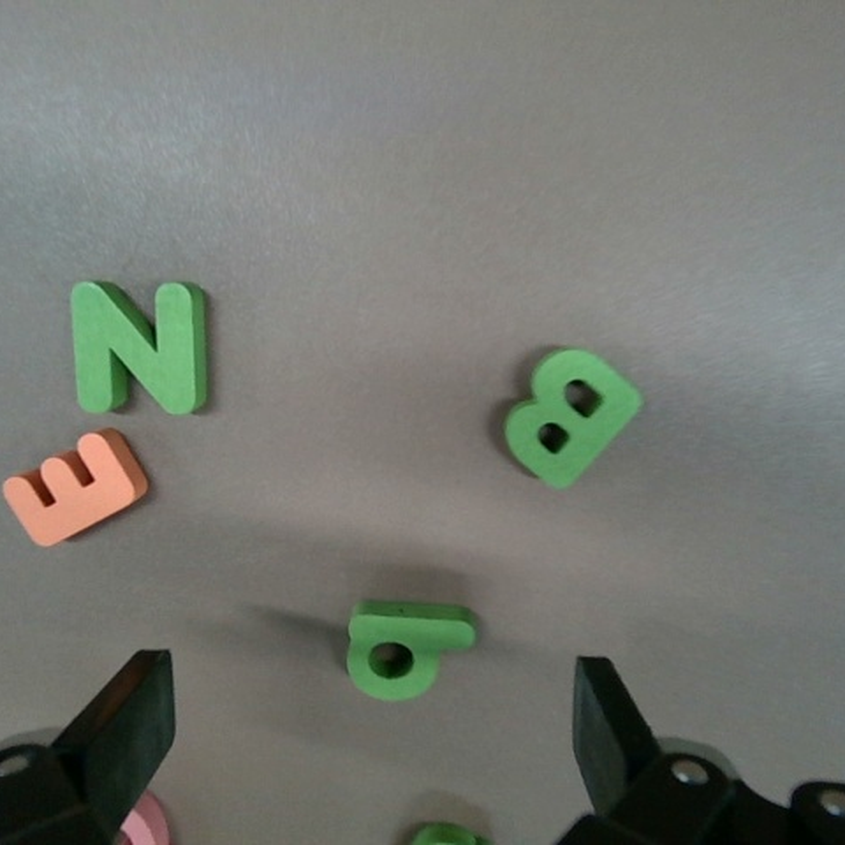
(1) Forward distance along the approach axis, fingertips to the green letter located at (117, 344)? [centimetres]
Solution: around 0.6 cm
(2) How far to the side of the end effector does the green letter located at (117, 344) lie? [centimetres]
Solution: 6.2 cm to the left
(3) Find the gripper-frame vertical offset from the pointing axis to the green letter located at (117, 344). [centimetres]
Solution: 8.3 cm up
